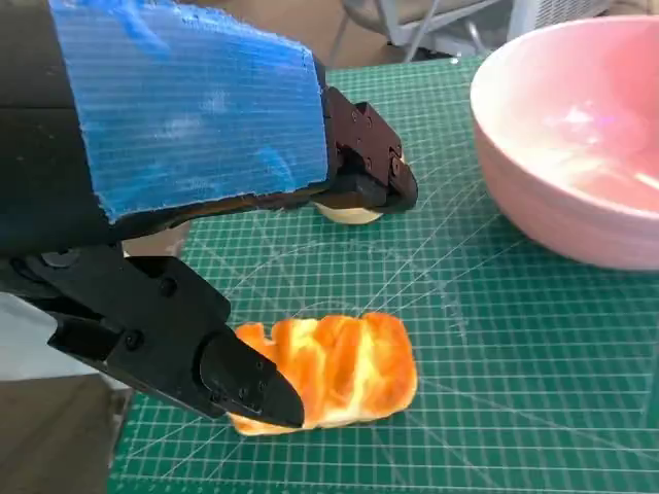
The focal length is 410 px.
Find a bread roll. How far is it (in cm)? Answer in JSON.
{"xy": [351, 367], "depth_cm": 20.6}
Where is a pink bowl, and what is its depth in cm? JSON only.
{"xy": [566, 97], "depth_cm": 30.5}
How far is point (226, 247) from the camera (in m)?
0.327
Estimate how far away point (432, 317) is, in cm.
26.5
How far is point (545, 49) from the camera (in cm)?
28.2
